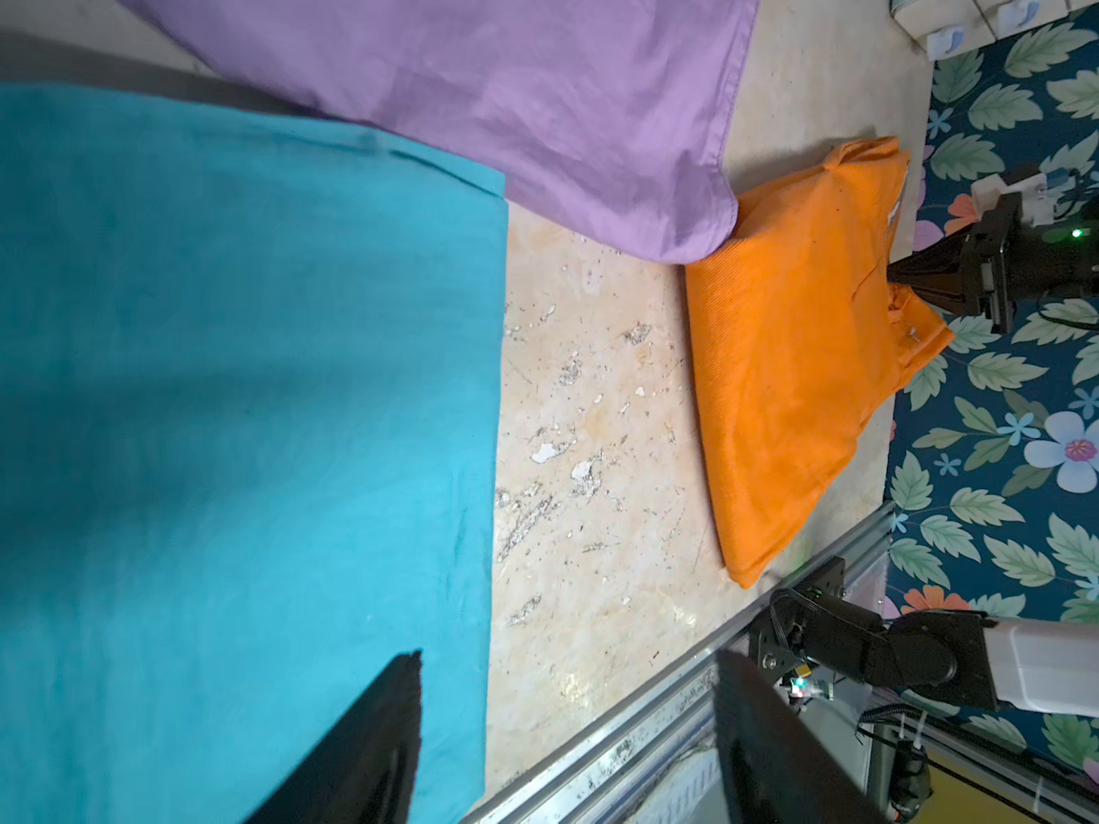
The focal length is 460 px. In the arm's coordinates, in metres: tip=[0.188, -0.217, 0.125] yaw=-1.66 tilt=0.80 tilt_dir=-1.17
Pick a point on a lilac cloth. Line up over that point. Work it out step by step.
Lilac cloth: pixel (578, 93)
Where the gripper would land: (404, 539)
Offset right in the picture ≈ 0.079 m
Offset up in the picture ≈ 0.162 m
Picture right, in the arm's axes = (cos(yaw), sin(yaw)) = (cos(-1.66), sin(-1.66)) = (-0.089, -0.996)
Picture up, in the arm's axes = (-sin(yaw), cos(yaw)) = (0.996, -0.089)
Move = offset right × picture right + offset up × picture up = 0.079 × (-0.089, -0.996) + 0.162 × (0.996, -0.089) = (0.154, -0.093) m
Goal = tip + move = (0.188, -0.217) + (0.154, -0.093) = (0.342, -0.310) m
Distance to move = √(0.154² + (-0.093)²) = 0.180 m
Lined up before moving (within 0.02 m)? 0.180 ≥ 0.02, so no
